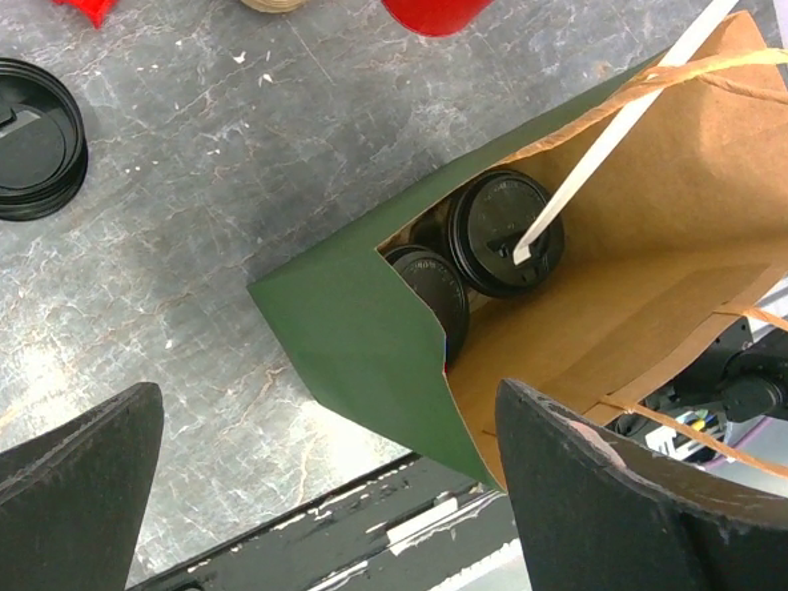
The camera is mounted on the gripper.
- the black lid at 1,129 lateral side: left
- the black lid at 1,129 distance along gripper axis: 24.3 centimeters
